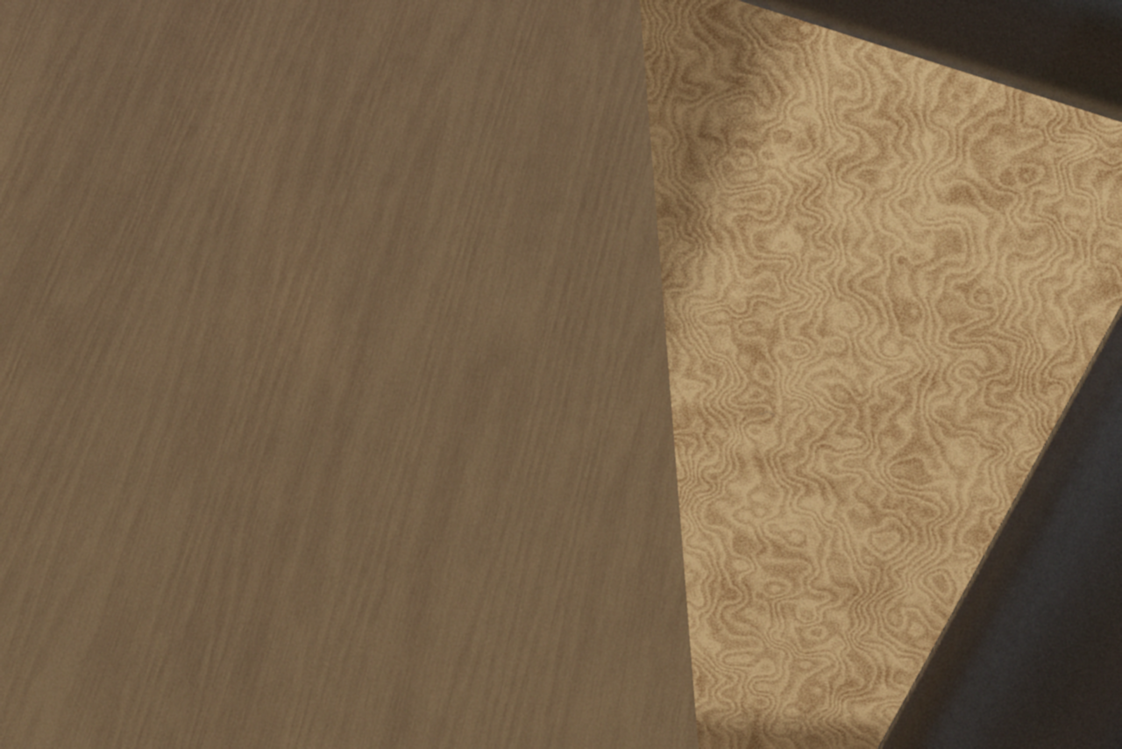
Q: Is it the spot at (1098, 413) or the spot at (264, 733) that's farther from the camera?
A: The spot at (264, 733).
Q: What's the range from the camera to the spot at (500, 720)?
A: Approximately 207 cm.
Q: Work out how far the spot at (1117, 541) is from the camera's viewpoint.
A: Approximately 52 cm.
Q: If you measured straight from the spot at (500, 720) to the spot at (495, 226) with a ruler, what would you get?
A: Approximately 45 cm.
Q: What's the z-distance of the spot at (954, 67) from the camera?
A: Approximately 53 cm.
